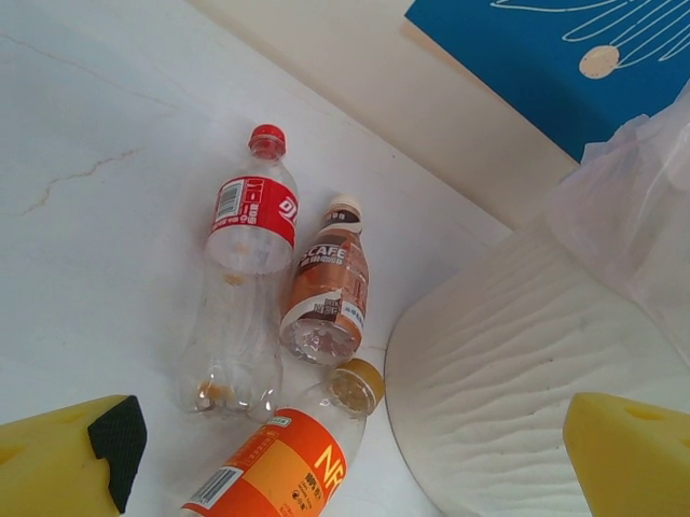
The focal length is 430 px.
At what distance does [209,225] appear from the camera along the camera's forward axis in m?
0.333

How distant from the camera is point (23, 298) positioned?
0.240m

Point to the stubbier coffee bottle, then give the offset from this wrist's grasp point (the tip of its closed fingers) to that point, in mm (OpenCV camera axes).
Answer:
(327, 291), offset (-14, -12, 201)

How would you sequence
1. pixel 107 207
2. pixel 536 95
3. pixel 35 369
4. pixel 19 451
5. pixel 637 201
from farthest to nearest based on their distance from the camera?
1. pixel 536 95
2. pixel 107 207
3. pixel 35 369
4. pixel 637 201
5. pixel 19 451

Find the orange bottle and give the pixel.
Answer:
[275,469]

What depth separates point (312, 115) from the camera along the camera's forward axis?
0.477 meters

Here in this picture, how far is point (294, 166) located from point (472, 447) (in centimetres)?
29.3

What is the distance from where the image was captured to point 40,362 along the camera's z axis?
0.231 meters

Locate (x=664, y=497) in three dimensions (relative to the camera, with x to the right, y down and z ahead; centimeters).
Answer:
(5.1, 3.8, 6.7)

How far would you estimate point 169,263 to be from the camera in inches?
11.82

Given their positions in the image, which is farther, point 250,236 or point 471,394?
point 250,236

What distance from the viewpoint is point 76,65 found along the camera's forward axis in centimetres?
33.5

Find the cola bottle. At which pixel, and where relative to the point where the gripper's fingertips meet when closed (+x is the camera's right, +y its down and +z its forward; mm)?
(248, 269), offset (-65, -27, 185)

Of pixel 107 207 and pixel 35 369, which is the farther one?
pixel 107 207

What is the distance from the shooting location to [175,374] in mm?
266

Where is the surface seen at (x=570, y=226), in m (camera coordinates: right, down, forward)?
(0.122, -0.017, 0.228)

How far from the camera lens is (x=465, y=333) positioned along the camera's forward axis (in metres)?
0.276

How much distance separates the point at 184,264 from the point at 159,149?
0.105 m

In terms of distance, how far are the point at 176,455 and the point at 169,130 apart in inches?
9.98

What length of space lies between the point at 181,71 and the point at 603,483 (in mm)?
434
